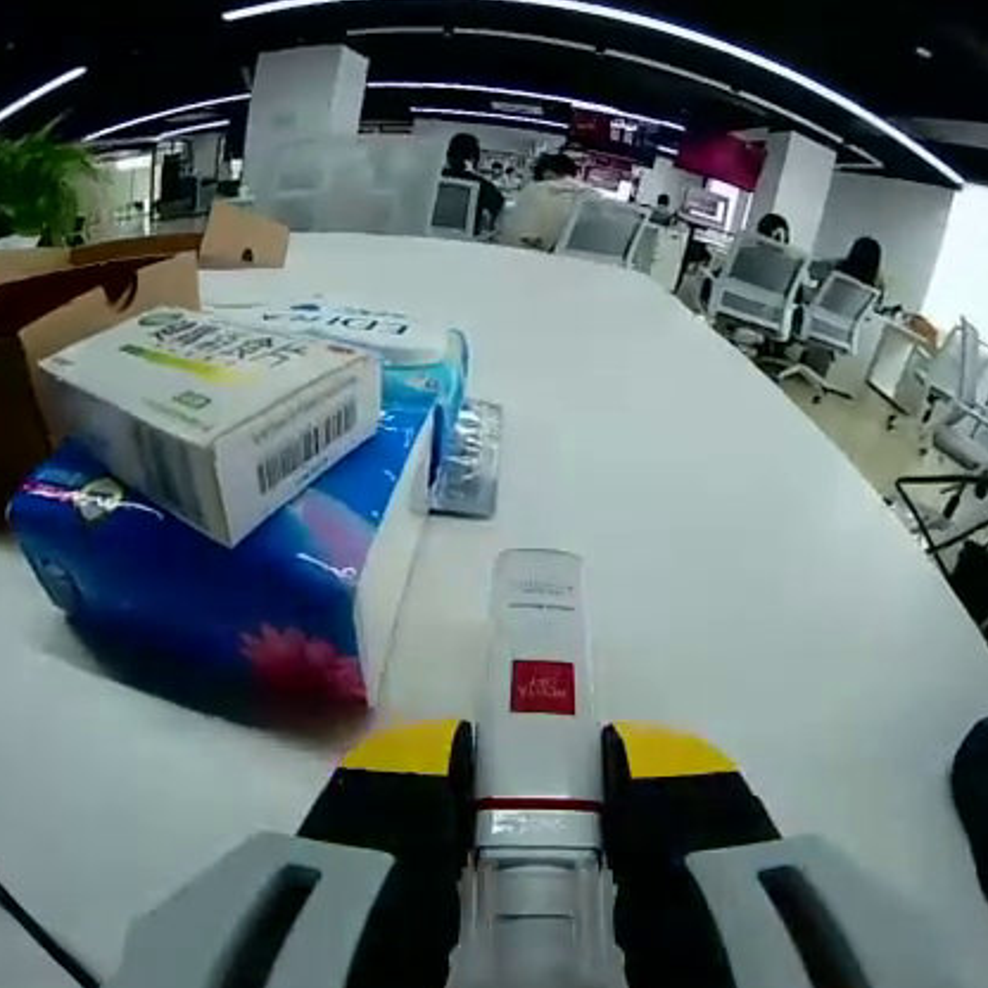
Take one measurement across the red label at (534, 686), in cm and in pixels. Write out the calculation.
Real size ≈ 1.4 cm
Edge pixels: (511, 686), (573, 686)
Apparent size = 573 − 511 = 62 px
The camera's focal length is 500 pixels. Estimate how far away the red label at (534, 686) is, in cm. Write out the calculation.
Distance = focal length × real size / apparent size = 500 × 1.4 / 62 = 11.3 cm
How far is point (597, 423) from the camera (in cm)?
31.7
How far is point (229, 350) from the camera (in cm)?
12.3
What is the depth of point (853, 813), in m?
0.12
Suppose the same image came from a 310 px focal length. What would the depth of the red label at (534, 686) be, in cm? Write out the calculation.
Distance = focal length × real size / apparent size = 310 × 1.4 / 62 = 7.0 cm
